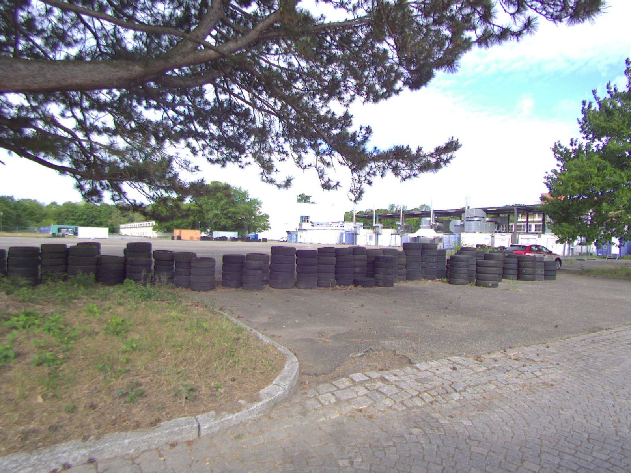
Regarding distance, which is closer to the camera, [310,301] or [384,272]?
[310,301]

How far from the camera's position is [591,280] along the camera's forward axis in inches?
638

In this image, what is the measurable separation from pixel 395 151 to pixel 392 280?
20.5ft

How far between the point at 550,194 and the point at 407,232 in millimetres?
52519

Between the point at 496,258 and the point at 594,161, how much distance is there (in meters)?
9.86

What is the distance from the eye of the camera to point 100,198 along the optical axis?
442 inches

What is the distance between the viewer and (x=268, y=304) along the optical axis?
8.28m

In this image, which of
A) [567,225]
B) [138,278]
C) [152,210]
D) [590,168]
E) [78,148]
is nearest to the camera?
[78,148]

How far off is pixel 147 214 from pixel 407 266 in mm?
8863

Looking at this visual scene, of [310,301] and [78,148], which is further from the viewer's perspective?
[310,301]

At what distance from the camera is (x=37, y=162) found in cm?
817

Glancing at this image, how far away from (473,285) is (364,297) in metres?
4.56

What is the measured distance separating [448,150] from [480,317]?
3.14 m

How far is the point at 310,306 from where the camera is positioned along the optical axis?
8052 millimetres

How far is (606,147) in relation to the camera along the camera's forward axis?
17682mm

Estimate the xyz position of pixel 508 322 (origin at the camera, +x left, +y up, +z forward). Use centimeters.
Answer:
(-348, -150, 715)

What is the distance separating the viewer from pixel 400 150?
25.4 feet

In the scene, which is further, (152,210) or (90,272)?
(152,210)

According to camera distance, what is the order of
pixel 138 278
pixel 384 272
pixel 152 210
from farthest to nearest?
pixel 384 272 > pixel 152 210 > pixel 138 278

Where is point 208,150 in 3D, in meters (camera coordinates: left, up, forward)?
(3.30, 2.52, 11.79)

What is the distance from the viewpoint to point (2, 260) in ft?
29.8

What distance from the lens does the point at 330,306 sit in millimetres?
8042

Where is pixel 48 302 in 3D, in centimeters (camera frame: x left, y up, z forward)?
(366, -87, 516)
